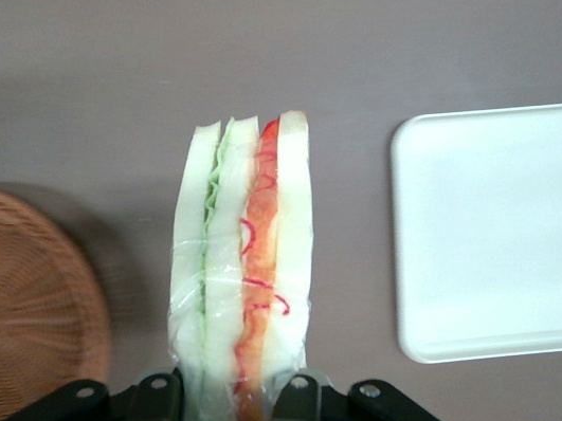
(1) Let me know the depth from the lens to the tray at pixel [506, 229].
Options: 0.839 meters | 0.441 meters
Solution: 0.441 meters
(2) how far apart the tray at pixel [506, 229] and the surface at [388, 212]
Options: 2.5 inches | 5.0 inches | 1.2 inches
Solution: 5.0 inches
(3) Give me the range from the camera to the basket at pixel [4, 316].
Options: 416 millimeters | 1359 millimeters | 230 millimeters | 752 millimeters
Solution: 416 millimeters
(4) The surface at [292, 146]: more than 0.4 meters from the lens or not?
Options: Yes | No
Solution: No
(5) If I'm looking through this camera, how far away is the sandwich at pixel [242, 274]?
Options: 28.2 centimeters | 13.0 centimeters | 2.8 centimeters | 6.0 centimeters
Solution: 13.0 centimeters
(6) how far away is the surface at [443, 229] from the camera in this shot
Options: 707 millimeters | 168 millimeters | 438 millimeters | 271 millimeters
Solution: 438 millimeters
